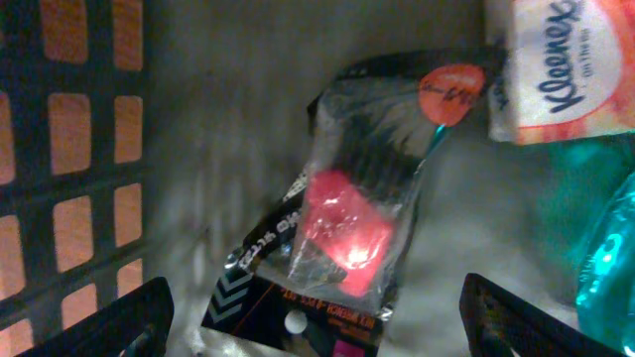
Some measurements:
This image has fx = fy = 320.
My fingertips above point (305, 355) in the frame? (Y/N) Y
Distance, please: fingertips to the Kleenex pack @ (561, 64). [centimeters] Roughly 9.5 centimeters
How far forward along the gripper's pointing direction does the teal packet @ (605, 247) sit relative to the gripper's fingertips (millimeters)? Roughly 23 millimeters
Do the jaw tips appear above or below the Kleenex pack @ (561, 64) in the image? Below
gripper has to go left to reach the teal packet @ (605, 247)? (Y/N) N
